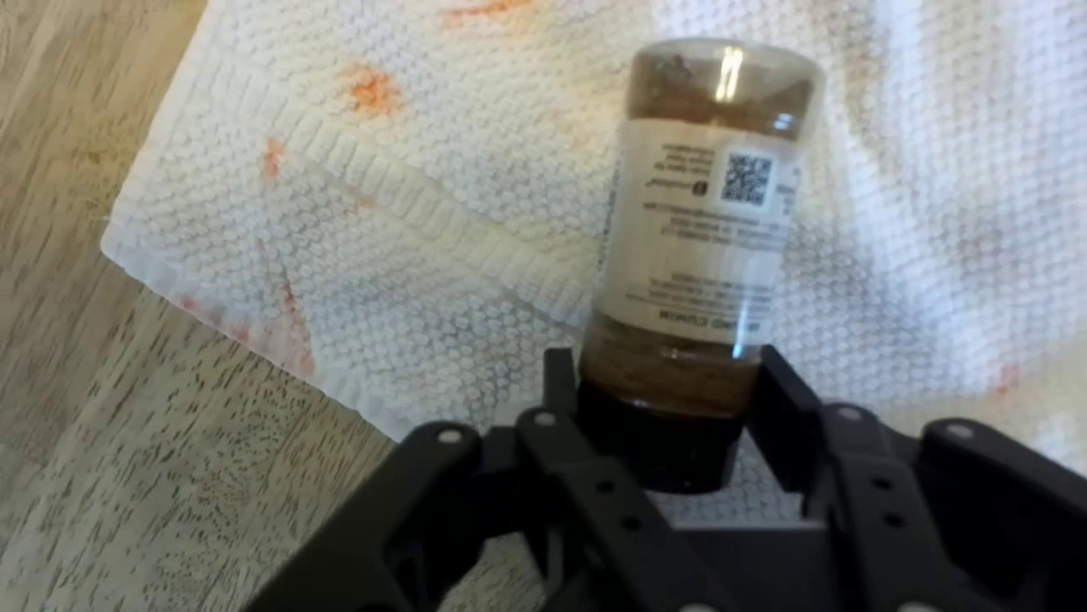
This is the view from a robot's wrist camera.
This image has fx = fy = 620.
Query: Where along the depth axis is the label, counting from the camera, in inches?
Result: 5.2
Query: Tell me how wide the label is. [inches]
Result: 1.6
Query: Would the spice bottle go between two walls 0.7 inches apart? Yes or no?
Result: no
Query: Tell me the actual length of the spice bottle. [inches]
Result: 3.2
